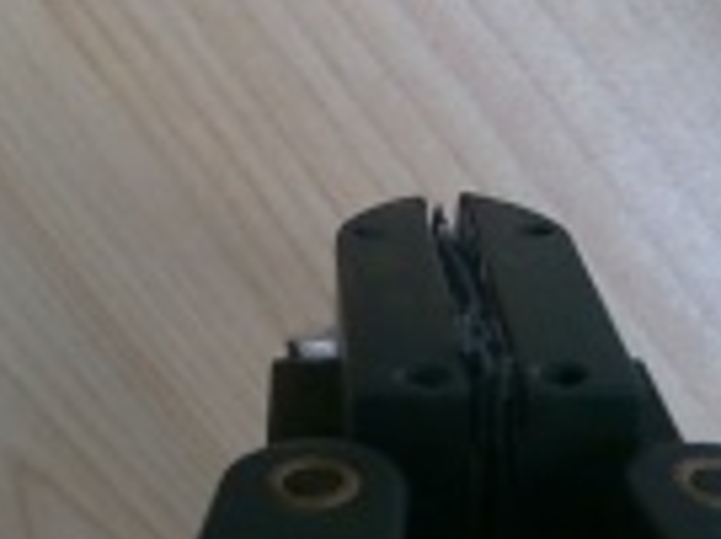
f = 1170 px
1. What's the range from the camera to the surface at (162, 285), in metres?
~0.223 m.
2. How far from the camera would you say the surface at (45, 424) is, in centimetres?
~22.4 cm.
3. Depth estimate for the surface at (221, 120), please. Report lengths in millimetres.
~223 mm.
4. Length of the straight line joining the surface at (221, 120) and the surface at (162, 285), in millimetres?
~34 mm.
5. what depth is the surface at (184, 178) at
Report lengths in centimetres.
~22.3 cm.
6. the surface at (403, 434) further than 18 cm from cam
Nope.
